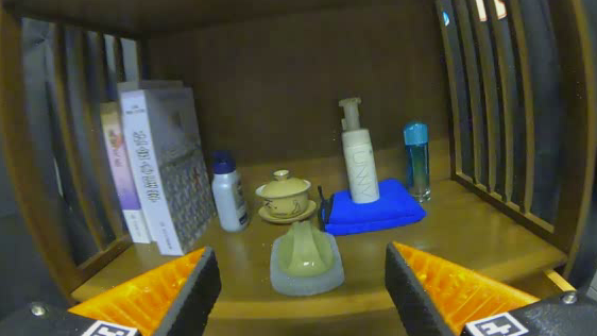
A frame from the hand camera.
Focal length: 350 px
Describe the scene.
A wooden shelf with slatted sides holds books on the left, a white bottle with a dark blue cap, and a lidded cup on a saucer. To the right, a white pump bottle stands by a folded blue cloth, next to a clear bottle with a teal cap. A green-handled scrubber with a grey base sits at the front, between the orange-and-black gripper fingers.
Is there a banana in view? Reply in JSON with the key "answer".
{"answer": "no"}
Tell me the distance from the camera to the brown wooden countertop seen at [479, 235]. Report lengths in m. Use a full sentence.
The photo places the brown wooden countertop seen at [479, 235] at a depth of 0.387 m.
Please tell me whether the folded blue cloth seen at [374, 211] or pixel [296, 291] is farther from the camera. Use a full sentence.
Comparing the folded blue cloth seen at [374, 211] with pixel [296, 291], the object at greater depth is the folded blue cloth seen at [374, 211].
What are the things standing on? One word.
Shelf
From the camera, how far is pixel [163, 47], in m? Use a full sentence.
Seen from the camera, pixel [163, 47] lies at a depth of 0.564 m.
